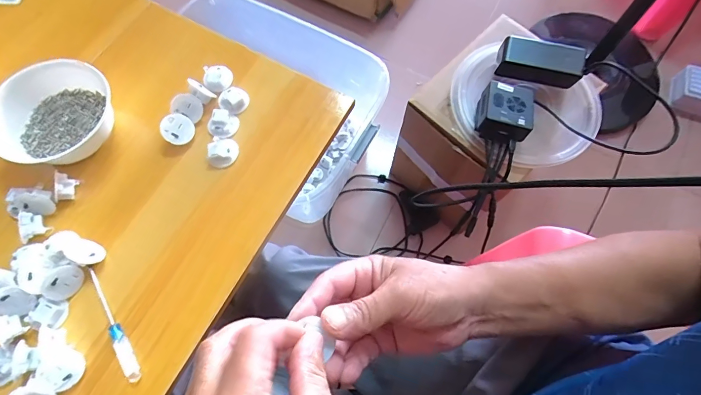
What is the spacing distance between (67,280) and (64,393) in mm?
96

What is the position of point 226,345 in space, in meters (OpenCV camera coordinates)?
(-0.072, 0.085, 0.228)

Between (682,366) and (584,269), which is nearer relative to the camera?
(682,366)

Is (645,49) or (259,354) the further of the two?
(645,49)

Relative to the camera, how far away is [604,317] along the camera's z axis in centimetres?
31.5

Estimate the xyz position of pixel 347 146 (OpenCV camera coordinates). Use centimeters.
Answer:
(-0.7, -12.4, 93.3)

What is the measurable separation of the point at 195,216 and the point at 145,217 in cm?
4.8

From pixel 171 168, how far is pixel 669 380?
45.7 cm

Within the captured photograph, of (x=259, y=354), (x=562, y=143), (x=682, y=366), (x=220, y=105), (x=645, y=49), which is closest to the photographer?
(x=259, y=354)

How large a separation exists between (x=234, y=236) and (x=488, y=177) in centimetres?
39.5

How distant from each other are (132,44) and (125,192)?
0.179 metres

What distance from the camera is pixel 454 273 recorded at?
29.3cm

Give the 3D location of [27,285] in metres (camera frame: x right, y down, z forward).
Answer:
(-0.288, 0.078, 0.352)

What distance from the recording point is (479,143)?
618mm

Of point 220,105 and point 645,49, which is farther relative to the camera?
point 645,49

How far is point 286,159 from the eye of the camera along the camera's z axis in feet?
1.400

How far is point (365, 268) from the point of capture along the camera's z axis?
302mm

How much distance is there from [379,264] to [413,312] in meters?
0.048

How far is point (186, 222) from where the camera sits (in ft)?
1.340

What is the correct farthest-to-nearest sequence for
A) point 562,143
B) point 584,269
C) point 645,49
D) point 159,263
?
point 645,49 → point 562,143 → point 159,263 → point 584,269

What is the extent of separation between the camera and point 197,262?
1.307 ft

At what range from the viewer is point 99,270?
0.375 m

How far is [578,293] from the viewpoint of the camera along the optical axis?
1.022 ft
